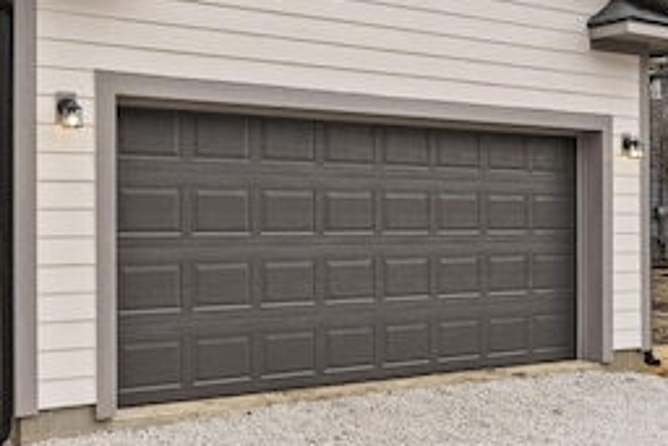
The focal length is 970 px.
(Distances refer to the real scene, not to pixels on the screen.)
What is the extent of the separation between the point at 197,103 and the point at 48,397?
197 cm

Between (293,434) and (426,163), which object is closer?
(293,434)

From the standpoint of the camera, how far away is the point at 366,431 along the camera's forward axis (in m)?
5.79

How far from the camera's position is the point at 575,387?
7354 mm

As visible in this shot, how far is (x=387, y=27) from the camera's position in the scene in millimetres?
6777

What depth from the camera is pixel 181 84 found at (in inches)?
228

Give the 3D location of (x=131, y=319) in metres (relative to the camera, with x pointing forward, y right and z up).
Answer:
(5.81, -1.23, -0.58)

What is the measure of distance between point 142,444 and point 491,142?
374 centimetres

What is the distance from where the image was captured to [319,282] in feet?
21.9

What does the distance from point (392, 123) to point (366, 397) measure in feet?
6.31

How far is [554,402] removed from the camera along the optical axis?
6819 millimetres

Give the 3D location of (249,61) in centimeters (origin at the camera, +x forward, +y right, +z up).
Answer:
(610, -55, 103)

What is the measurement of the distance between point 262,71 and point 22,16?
1.62 metres

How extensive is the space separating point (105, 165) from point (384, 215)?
2.27 metres

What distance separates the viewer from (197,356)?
20.1 feet

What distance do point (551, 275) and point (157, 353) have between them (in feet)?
11.6

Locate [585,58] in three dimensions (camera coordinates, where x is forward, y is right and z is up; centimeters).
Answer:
(792, 197, 132)

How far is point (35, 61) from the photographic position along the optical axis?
5193mm

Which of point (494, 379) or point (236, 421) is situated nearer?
point (236, 421)

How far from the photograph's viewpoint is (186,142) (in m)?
6.02
